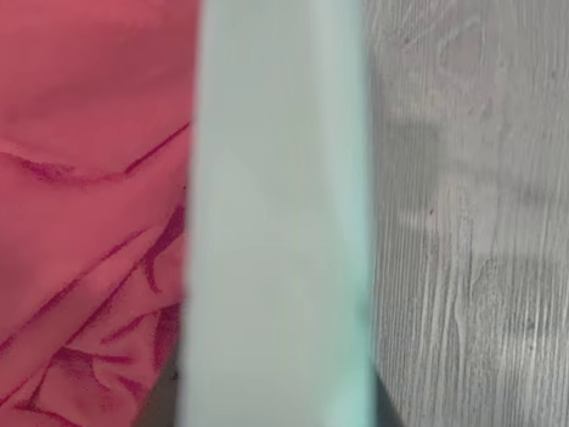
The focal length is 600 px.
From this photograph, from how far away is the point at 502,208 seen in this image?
0.362 meters

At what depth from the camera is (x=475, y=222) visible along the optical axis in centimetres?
36.4

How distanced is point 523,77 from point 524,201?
75mm

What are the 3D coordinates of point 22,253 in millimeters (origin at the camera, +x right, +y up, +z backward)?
(-57, -9, -128)

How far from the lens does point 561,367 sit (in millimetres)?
359

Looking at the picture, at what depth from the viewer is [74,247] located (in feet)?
0.420

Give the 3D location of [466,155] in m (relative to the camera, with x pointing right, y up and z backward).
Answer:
(0.108, 0.035, -0.365)

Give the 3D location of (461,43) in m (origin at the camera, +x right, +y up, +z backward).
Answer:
(0.107, 0.104, -0.366)

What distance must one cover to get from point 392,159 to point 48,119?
0.274 meters

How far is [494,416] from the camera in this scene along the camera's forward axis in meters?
0.360

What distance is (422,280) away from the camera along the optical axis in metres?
0.365

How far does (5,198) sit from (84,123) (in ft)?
0.082

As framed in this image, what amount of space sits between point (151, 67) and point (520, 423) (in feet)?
1.077

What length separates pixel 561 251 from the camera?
0.360 m

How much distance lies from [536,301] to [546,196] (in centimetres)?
6.2

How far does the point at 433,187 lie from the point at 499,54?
3.56 inches

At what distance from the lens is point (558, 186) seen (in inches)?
14.19

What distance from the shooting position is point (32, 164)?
12.6 cm
